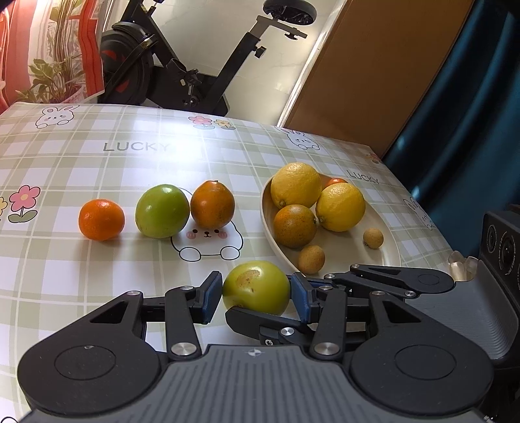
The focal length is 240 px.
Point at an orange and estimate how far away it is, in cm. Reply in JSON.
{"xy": [101, 219], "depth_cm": 16.5}
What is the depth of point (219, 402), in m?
0.04
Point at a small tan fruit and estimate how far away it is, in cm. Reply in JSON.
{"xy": [372, 237], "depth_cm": 28.4}
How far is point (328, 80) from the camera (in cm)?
54.6
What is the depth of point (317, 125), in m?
0.64
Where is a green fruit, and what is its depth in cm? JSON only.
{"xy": [163, 207], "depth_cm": 18.3}
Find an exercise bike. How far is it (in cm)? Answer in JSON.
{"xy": [129, 46], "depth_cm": 75.9}
